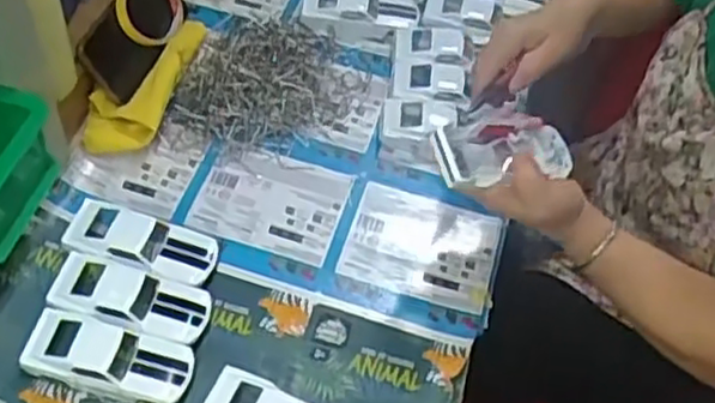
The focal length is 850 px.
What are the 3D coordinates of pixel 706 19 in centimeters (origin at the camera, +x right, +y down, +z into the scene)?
(31.3, -16.4, 77.5)

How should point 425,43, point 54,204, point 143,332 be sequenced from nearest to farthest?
point 143,332, point 54,204, point 425,43

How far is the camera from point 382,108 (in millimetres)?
864

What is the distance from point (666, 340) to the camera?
0.73m

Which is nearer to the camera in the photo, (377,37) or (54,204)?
(54,204)

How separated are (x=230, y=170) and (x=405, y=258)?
0.18m

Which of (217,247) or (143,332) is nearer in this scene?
(143,332)

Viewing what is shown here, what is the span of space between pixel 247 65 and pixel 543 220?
0.33 metres

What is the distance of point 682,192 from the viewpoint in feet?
2.51

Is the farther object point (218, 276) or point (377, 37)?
point (377, 37)

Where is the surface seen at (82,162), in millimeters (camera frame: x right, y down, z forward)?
(-255, -36, 779)

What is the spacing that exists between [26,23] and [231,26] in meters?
0.30

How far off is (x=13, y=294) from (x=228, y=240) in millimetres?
185

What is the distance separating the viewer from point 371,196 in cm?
82.1

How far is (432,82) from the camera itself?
2.923 feet

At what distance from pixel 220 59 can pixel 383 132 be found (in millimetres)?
182

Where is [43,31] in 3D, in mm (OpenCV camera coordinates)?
(-253, -137, 676)

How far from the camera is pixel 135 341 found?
0.68 metres

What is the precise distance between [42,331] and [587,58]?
61.6 centimetres

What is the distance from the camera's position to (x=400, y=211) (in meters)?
0.82

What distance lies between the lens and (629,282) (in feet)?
2.38

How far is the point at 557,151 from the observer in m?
0.75

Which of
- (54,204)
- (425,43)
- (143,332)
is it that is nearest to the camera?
(143,332)
